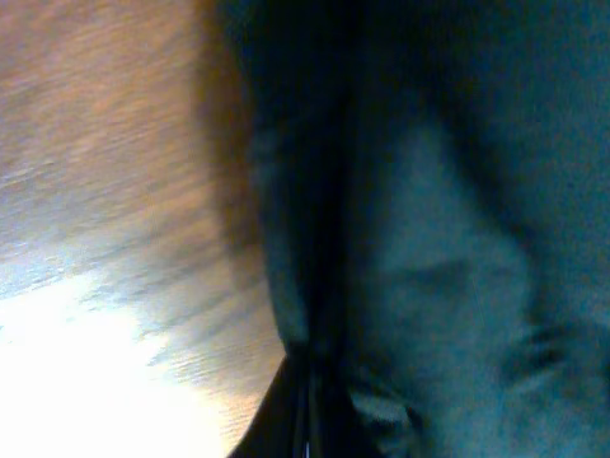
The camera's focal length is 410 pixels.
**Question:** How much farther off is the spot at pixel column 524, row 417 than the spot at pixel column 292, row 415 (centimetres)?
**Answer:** approximately 5.5 cm

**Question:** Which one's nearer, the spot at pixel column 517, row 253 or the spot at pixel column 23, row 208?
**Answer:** the spot at pixel column 23, row 208

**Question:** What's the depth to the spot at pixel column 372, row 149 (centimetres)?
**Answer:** approximately 8.6 cm

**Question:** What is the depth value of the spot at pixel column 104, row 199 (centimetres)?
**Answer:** approximately 7.4 cm

